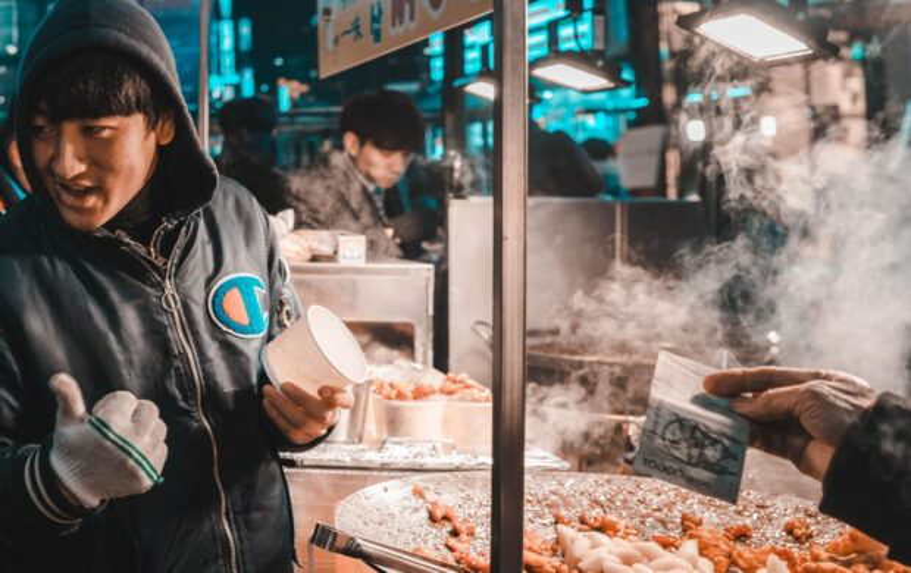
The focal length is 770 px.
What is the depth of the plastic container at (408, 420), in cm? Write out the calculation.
Edges: (382, 419), (443, 419)
Actual size ≈ 24.3 cm
Size in the image = 443 - 382 = 61 px
Depth = focal length × actual size / size in the image = 770 × 24.3 / 61 = 306.7 cm
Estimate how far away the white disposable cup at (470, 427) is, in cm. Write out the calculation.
Edges: (466, 401), (466, 452)
Actual size ≈ 20.3 cm
Size in the image = 452 - 401 = 51 px
Depth = focal length × actual size / size in the image = 770 × 20.3 / 51 = 306.5 cm
